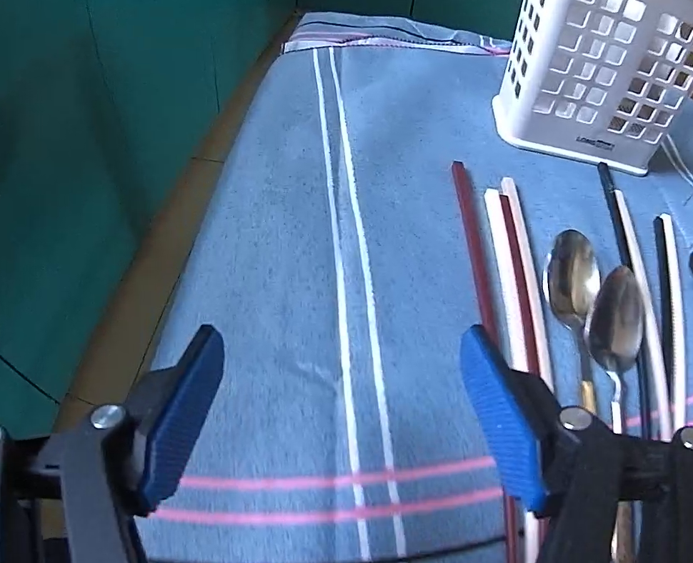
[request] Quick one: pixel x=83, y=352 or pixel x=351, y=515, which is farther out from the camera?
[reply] Pixel x=83, y=352 is further away.
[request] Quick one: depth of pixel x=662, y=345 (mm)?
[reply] Approximately 208mm.
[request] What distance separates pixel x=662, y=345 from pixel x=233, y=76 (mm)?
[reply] Somewhere around 1067mm.
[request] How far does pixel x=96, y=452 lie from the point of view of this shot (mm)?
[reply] Around 65mm.
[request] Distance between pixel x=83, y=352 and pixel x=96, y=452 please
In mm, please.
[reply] Roughly 658mm.
